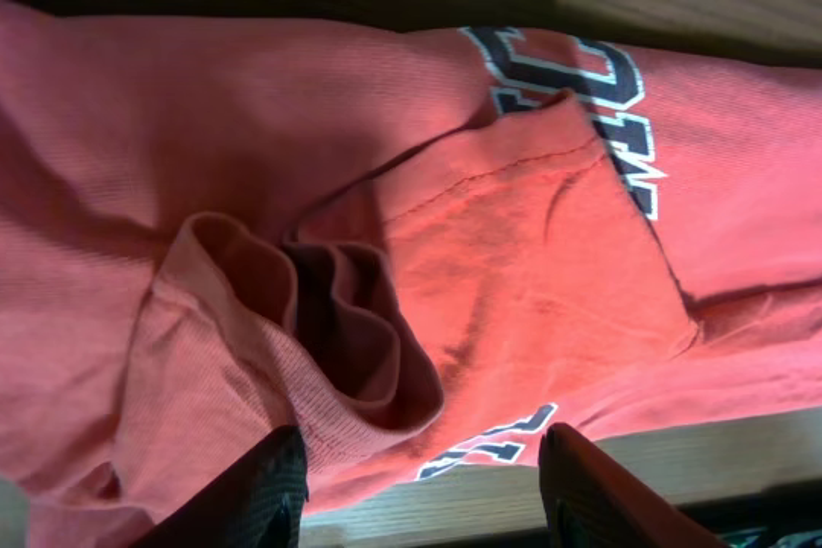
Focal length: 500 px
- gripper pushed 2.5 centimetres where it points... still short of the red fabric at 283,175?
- yes
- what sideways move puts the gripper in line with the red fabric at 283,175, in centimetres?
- That's 3.6 centimetres left.
